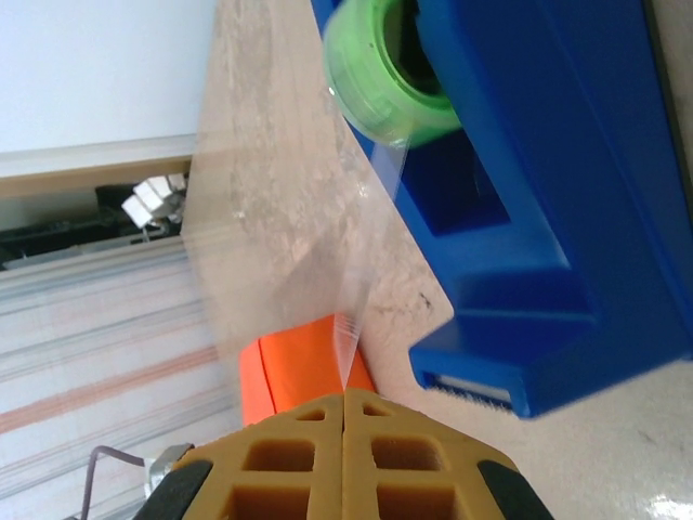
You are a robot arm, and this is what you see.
Question: How far apart are pixel (262, 125) and pixel (274, 364) in real space, point to point, in meters?
Answer: 0.207 m

Question: what is distance of pixel (274, 364) to the camera
(in meters)
Answer: 0.277 m

Question: Checking: how far is pixel (264, 343) from pixel (293, 216), in meters?
Answer: 0.117 m

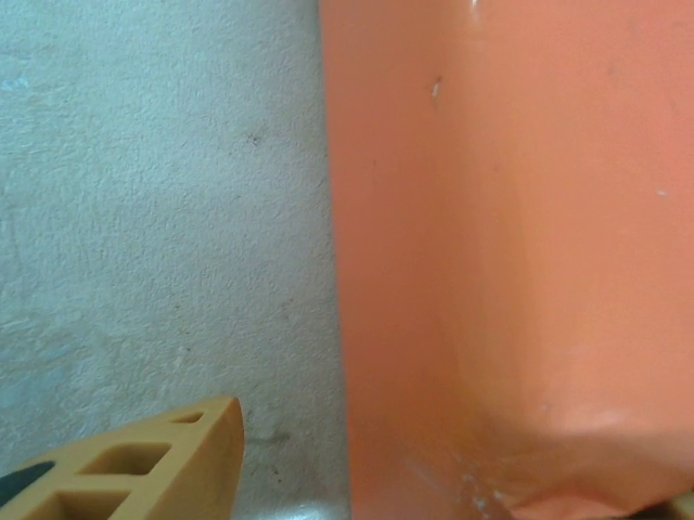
Question: How far apart are pixel (67, 89) and pixel (274, 131) in real space, point to point, in meters?
Answer: 0.051 m

Question: what is distance of pixel (330, 183) to the camera
(in meters)
Answer: 0.117 m

Question: Checking: how far is pixel (247, 374) from pixel (318, 473), in meters?
Answer: 0.033 m

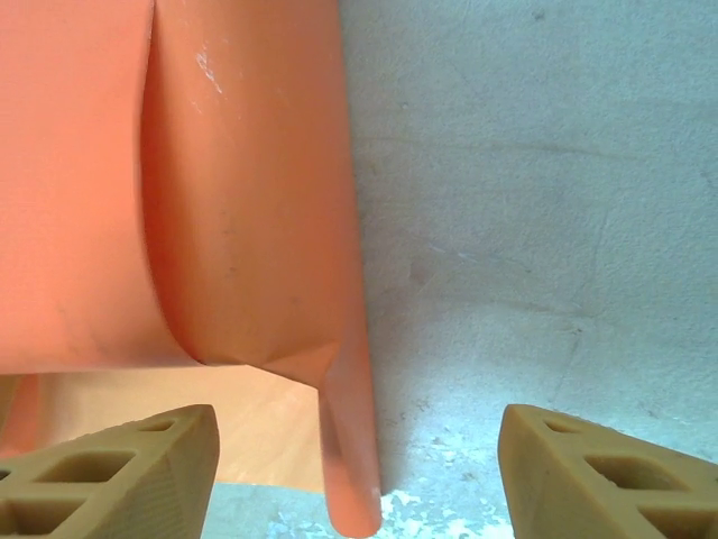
Question: How far apart are pixel (591, 299) and pixel (671, 506) in real space, point to point, in meters?
Answer: 0.069 m

Question: what is distance of pixel (508, 143) to the camera
(in meters)
Answer: 0.124 m

Question: Checking: how far is pixel (462, 227) from pixel (508, 143), in meters?
Answer: 0.027 m

